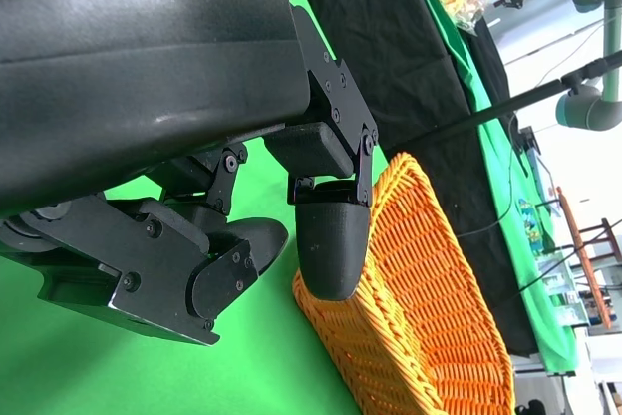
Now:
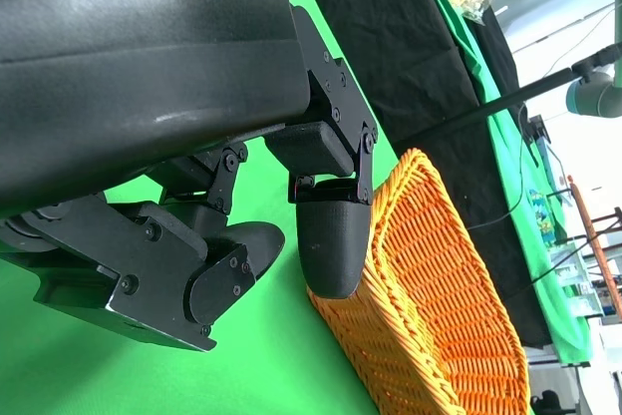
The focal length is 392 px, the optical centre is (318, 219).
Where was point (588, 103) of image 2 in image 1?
[577, 115]
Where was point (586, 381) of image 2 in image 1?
[572, 391]
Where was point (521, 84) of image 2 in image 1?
[512, 94]
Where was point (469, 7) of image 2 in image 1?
[463, 17]
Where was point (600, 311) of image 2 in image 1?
[586, 321]
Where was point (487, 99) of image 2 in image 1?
[479, 107]
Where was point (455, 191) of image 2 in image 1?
[444, 198]
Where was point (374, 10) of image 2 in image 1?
[368, 17]
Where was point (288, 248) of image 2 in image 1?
hidden
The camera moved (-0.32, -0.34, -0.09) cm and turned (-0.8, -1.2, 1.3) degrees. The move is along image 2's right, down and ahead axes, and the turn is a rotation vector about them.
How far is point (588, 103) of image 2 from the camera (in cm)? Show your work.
Match in image 1: (577, 115)
Lens distortion: small
With the camera's turn undone = (577, 115) rotated by (0.8, 1.2, -1.3) degrees = (587, 102)
Shift in x = 587 − 588 = -1 px, too small to triangulate
Depth ≈ 123.6 cm
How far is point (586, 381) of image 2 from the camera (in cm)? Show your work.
Match in image 1: (572, 391)
Lens distortion: small
With the camera's turn undone = (572, 391) rotated by (0.8, 1.2, -1.3) degrees = (586, 381)
Shift in x = 586 − 586 = 0 px, too small to triangulate
Depth ≈ 105.2 cm
